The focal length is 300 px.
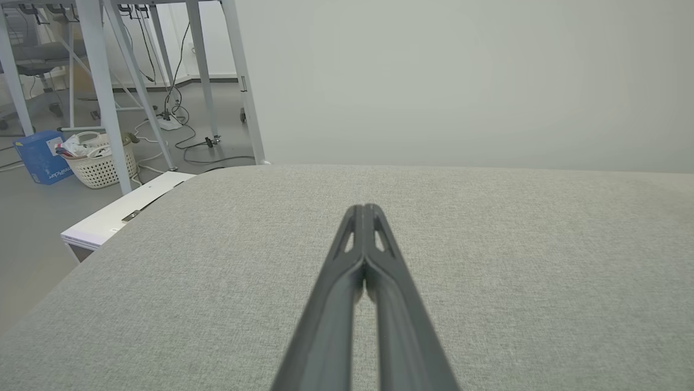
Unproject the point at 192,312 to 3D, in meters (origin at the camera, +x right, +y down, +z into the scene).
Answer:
(-0.131, 0.099, 0.250)

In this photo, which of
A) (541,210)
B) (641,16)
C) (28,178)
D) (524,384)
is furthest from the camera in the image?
(28,178)

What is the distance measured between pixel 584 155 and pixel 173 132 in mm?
1980

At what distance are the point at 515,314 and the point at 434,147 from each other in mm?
509

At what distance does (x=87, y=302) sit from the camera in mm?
270

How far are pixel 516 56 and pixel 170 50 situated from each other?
9.379 feet

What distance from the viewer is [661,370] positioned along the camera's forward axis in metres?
0.185

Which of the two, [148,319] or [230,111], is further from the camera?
[230,111]

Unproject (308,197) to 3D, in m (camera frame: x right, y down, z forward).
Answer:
(-0.050, 0.001, 0.391)

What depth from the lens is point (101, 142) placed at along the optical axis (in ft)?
4.243

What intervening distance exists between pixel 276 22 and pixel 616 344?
0.704 metres

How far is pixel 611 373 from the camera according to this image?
187 millimetres

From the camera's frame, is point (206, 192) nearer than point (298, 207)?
No

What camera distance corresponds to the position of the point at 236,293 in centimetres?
26.3

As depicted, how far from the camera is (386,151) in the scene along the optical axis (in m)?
0.715

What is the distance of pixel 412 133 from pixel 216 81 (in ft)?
8.629

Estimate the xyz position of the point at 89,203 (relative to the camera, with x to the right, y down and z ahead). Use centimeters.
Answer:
(-103.1, 3.0, 116.8)

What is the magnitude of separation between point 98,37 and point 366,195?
0.984m

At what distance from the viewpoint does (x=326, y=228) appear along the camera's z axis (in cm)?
33.0

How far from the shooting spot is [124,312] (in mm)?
256

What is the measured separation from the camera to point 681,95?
536 mm

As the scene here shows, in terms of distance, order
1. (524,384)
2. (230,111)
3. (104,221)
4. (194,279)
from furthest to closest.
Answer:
(230,111)
(104,221)
(194,279)
(524,384)
